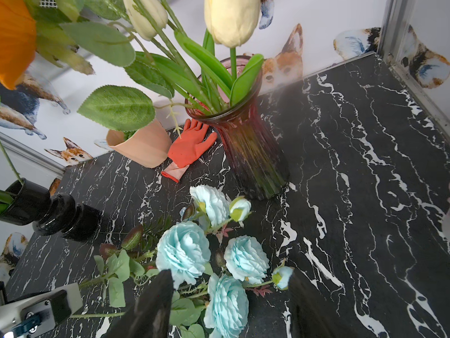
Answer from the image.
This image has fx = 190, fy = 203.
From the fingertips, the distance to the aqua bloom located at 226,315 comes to 19.0 centimetres.
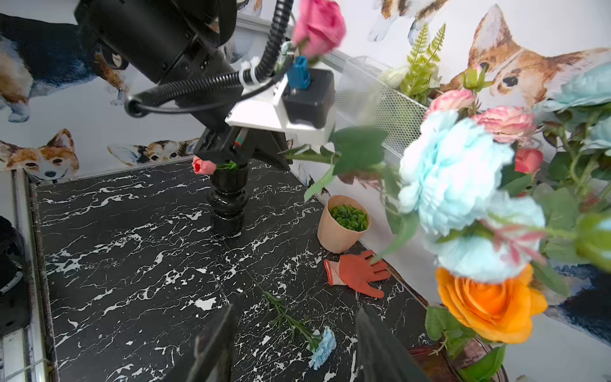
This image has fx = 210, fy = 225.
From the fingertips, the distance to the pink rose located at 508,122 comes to 35.4 centimetres.
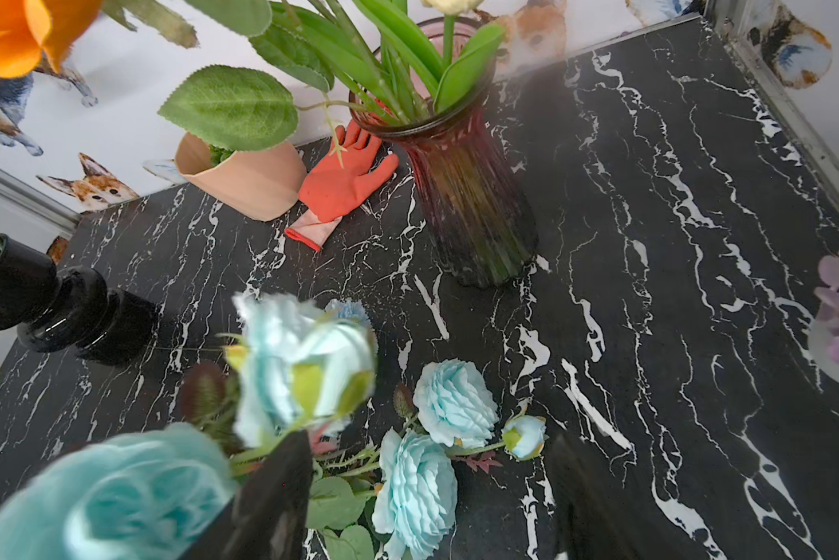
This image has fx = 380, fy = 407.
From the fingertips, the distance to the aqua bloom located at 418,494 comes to 20.6 centimetres.
